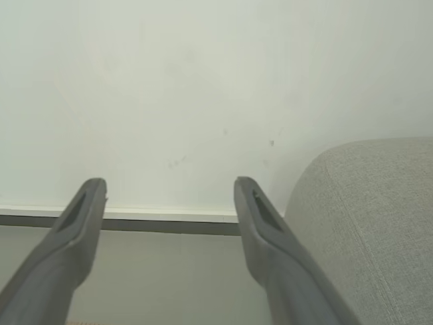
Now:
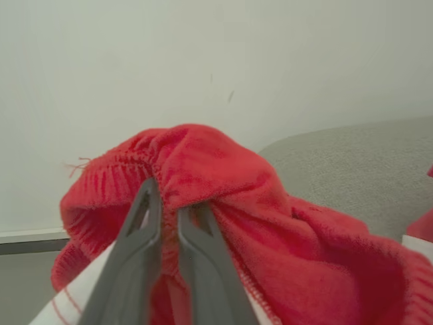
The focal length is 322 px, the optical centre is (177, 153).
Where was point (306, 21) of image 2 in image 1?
[378, 32]
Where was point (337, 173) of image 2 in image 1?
[403, 178]
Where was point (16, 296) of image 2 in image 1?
hidden
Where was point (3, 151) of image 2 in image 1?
[73, 132]
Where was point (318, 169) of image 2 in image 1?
[384, 174]
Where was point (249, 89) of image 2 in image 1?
[312, 93]
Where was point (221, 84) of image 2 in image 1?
[285, 87]
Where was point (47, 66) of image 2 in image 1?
[125, 57]
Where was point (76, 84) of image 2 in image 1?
[149, 76]
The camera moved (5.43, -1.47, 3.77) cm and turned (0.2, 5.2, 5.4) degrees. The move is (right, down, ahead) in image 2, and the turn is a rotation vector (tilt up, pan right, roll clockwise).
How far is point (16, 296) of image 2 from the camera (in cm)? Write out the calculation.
In image 1: hidden, so can't triangulate
Depth by eye ≈ 68.1 cm
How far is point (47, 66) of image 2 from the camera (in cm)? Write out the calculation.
In image 1: (125, 57)
Lens distortion: small
With the camera's turn undone = (125, 57) rotated by (-0.2, -5.2, -5.4) degrees = (86, 63)
Parallax in x = 86 - 47 = 39 px
Pixels from centre = 86 - 177 = -91 px
Depth = (focal length × move right - pixels from centre × move ahead) / parallax = (322 × 5.43 - (-91) × 3.77) / 39 = (1748.46 - (-343.07)) / 39 = 2091.53 / 39 = 53.6 cm
